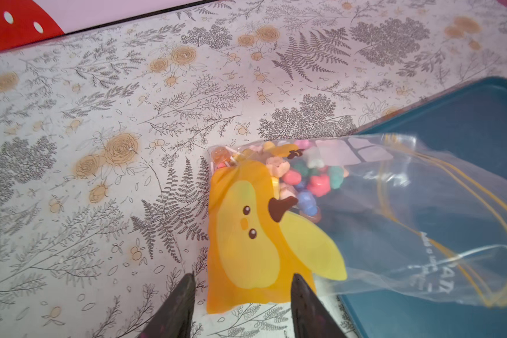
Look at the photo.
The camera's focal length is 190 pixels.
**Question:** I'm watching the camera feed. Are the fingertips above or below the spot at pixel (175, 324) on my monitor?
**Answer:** above

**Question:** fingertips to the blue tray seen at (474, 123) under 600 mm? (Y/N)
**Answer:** Y

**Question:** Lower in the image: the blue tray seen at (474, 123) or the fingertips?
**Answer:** the fingertips

